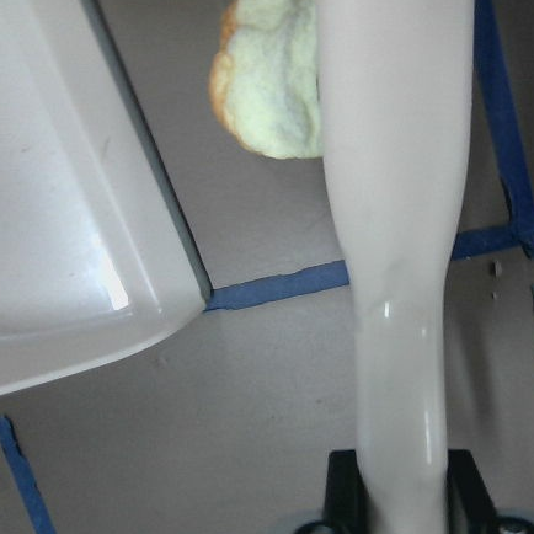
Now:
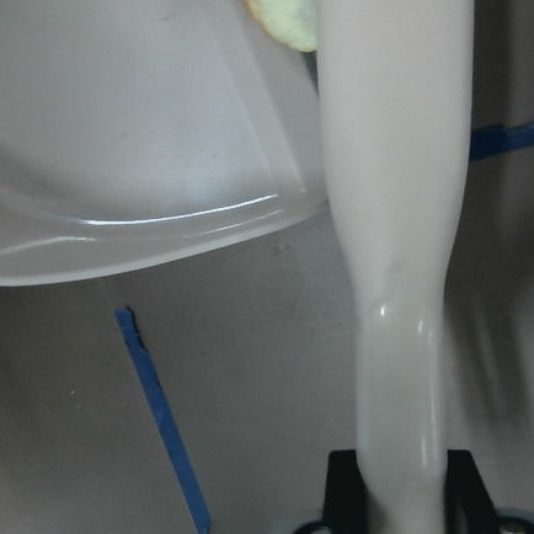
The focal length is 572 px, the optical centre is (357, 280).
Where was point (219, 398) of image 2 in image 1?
[100, 503]
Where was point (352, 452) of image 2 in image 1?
on the gripper
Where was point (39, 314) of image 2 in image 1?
out of view
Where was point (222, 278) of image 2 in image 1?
[103, 388]
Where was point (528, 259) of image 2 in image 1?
hidden
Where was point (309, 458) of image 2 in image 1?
out of view
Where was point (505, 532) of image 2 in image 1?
on the gripper
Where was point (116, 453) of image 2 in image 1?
out of view
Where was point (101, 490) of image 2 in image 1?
out of view
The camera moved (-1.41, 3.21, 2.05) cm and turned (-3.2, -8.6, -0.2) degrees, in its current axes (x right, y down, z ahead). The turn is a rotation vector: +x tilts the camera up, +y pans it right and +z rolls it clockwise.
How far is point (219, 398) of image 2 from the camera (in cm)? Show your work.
In image 1: (100, 503)
Lens distortion: small
With the camera's turn undone = (100, 503) rotated by (3.2, 8.6, 0.2) degrees = (201, 456)
Shift in y = 456 − 398 = 58 px
Pixels from centre = 456 − 280 = 176 px
Depth = (focal length × move down − pixels from centre × move ahead) ÷ shift = (572 × 3.21 − 176 × 2.05) ÷ 58 = (1836.12 − 360.8) ÷ 58 = 1475.32 ÷ 58 = 25.4 cm
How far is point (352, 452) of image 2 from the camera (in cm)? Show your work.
In image 1: it moves with the camera, so can't triangulate
Depth ≈ 15.6 cm
